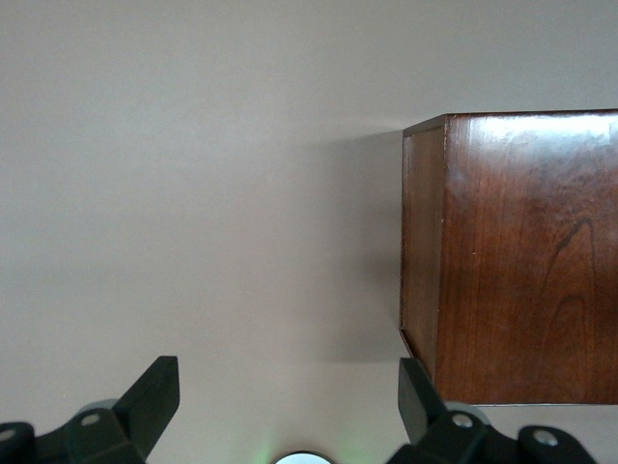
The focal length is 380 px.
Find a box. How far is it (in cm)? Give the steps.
Position in the image: (521, 262)
Edge pixels: (508, 113), (508, 402)
Apparent span = 402 - 113 = 289 px
Actual span: about 33.7 cm
Distance = focal length * actual span / apparent span = 380 * 33.7 / 289 = 44.3 cm
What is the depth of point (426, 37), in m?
0.57
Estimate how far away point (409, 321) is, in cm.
58.2
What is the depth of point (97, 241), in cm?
64.7
